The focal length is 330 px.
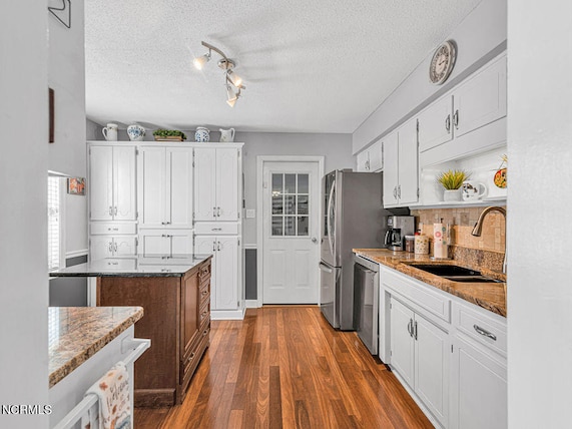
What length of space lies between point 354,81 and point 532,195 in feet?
9.01

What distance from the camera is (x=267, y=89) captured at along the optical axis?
3.16 metres

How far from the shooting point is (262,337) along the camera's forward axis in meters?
3.51

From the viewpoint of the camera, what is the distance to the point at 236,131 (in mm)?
4645

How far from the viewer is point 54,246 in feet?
11.8

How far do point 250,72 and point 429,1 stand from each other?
4.67 feet

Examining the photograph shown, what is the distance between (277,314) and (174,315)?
2.30 m

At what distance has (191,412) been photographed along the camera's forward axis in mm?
2146

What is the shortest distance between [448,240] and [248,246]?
104 inches

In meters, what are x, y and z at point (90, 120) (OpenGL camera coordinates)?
(-2.47, 1.18, -4.18)

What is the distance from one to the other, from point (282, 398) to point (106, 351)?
1583 mm

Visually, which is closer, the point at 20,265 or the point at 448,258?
the point at 20,265

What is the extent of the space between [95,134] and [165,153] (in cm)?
108

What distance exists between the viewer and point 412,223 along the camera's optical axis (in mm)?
3501

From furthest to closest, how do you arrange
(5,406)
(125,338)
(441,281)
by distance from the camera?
(441,281) > (125,338) > (5,406)

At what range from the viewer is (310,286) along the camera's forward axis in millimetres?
4792

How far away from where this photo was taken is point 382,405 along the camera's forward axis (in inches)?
88.3

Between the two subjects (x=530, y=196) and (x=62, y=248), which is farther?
(x=62, y=248)

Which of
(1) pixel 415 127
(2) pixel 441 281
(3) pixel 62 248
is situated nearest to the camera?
(2) pixel 441 281

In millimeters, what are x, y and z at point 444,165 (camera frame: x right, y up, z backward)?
(1228, 378, -2613)

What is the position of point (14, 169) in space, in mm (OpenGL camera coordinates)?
(-382, 63, -463)

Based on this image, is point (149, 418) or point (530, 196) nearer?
point (530, 196)

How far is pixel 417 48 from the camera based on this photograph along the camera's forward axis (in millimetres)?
2385
